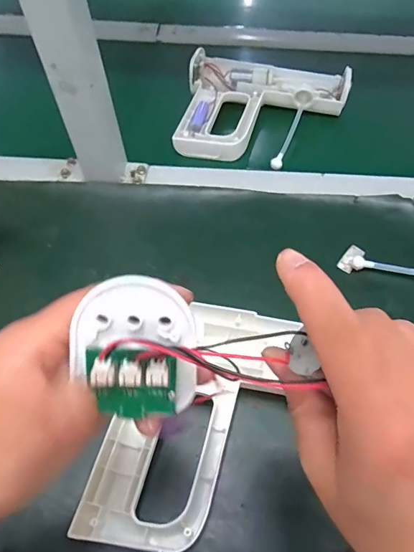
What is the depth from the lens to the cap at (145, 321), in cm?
16.4
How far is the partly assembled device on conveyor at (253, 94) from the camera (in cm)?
54.6
